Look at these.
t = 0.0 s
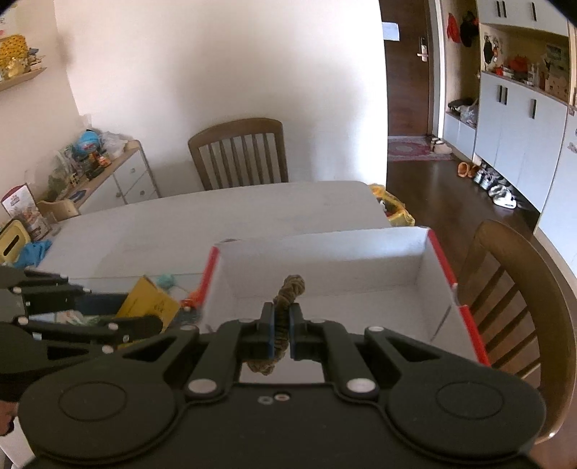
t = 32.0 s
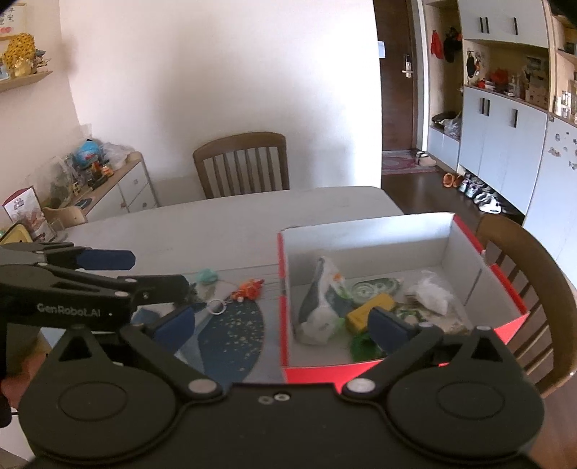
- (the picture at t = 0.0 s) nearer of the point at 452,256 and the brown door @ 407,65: The point at 452,256.
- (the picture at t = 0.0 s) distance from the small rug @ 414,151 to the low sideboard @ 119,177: 8.5 ft.
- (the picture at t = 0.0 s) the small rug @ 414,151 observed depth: 7.9 ft.
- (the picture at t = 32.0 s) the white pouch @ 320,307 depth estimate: 1.0 ft.
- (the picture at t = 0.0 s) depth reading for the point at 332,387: 0.2 ft.
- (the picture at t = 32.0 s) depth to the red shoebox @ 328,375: 0.7 ft.
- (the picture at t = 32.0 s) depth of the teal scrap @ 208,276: 1.5 ft.
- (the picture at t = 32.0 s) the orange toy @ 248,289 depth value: 1.4 ft.
